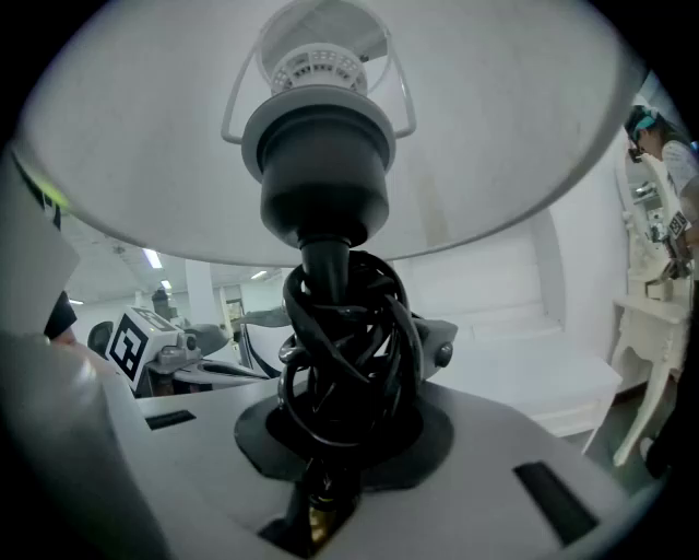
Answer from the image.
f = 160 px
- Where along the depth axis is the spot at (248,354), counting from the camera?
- 992 mm
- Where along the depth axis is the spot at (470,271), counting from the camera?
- 762 mm
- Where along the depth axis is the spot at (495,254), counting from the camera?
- 676 mm
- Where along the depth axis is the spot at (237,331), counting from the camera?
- 1071 mm
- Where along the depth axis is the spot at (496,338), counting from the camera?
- 531 mm
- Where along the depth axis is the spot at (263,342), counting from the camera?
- 930 mm
